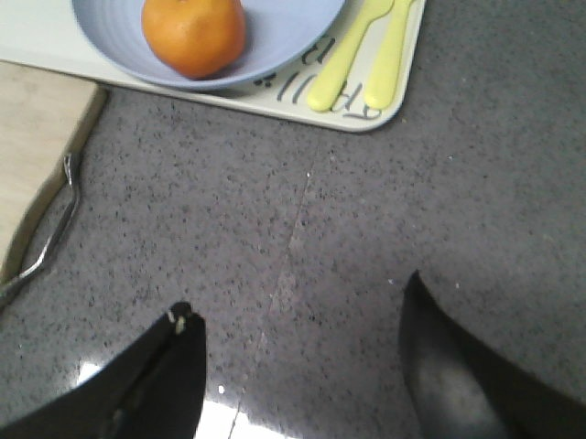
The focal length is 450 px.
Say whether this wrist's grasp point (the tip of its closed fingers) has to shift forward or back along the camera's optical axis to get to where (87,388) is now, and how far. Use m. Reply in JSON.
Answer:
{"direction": "back", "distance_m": 0.041}

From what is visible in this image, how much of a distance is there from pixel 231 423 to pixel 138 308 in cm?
9.5

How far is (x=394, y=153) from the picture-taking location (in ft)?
1.078

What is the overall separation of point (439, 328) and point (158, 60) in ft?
1.103

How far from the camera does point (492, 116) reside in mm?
333

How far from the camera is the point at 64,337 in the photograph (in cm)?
29.9

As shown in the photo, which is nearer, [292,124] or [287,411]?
[287,411]

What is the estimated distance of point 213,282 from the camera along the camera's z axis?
0.305 meters

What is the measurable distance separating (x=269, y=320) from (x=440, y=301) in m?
0.111

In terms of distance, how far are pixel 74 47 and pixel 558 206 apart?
0.388m

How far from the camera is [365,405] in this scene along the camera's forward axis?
0.273 meters

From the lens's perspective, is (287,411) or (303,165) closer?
(287,411)

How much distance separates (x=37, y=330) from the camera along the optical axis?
11.88 inches

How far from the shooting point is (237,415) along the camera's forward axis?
276 millimetres

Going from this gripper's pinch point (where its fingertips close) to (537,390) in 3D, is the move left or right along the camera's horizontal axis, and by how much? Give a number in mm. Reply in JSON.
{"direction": "right", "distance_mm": 36}

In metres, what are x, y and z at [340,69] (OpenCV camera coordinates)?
(0.038, -0.107, 0.347)

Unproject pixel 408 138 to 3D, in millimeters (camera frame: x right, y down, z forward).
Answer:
(87, -52, 332)

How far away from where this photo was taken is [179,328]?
0.097m

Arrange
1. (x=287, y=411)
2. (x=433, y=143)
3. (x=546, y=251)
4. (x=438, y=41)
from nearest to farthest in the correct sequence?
(x=287, y=411) → (x=546, y=251) → (x=433, y=143) → (x=438, y=41)

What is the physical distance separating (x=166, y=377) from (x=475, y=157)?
29.1 centimetres

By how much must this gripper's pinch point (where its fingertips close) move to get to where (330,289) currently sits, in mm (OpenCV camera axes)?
(24, 21, 181)

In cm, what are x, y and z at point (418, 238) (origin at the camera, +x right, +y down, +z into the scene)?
(8.7, 2.0, 30.6)

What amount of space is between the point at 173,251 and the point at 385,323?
15.0 cm

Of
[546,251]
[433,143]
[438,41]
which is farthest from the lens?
[438,41]

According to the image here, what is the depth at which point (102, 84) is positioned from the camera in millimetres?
366

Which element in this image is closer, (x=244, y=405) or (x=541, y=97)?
(x=244, y=405)

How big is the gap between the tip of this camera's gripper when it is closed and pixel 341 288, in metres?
0.185
